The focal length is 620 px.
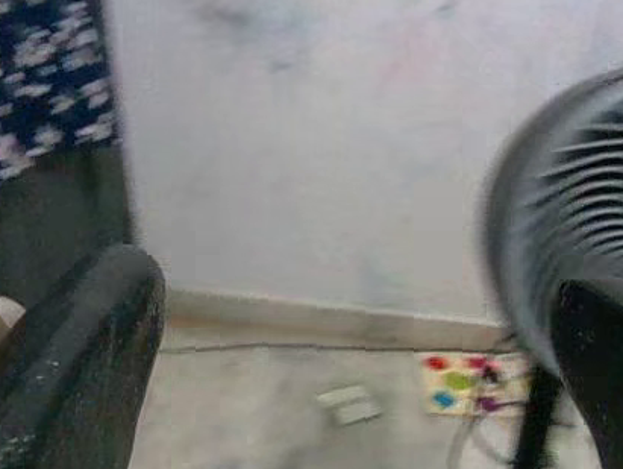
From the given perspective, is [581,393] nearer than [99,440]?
No

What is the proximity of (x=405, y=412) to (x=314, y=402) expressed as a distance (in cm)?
18.0

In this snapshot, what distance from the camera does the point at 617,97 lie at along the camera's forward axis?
423 mm

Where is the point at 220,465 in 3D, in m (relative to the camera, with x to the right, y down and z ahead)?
(-0.161, 0.409, 1.080)

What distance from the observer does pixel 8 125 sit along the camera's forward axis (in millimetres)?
871

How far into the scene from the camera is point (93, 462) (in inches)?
2.83

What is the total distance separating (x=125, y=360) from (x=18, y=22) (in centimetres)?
96.9

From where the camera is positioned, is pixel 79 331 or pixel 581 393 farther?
pixel 581 393

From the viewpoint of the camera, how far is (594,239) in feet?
1.491

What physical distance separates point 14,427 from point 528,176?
426 mm

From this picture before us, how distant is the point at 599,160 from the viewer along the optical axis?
0.435m

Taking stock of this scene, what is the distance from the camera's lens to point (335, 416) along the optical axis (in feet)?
3.890

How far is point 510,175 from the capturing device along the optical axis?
0.450 m

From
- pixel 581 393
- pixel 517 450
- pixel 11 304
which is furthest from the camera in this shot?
pixel 517 450

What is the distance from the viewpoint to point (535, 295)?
0.472 metres

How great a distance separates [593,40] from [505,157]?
0.768 m

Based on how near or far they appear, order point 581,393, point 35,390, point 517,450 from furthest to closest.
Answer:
point 517,450 → point 581,393 → point 35,390

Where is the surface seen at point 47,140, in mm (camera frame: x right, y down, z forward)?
(-422, -149, 996)

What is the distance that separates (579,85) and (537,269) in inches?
5.67

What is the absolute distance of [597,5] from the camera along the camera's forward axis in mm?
1071

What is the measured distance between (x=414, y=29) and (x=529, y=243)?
782 mm

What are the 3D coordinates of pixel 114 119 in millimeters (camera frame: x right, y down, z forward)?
(-340, -198, 1077)
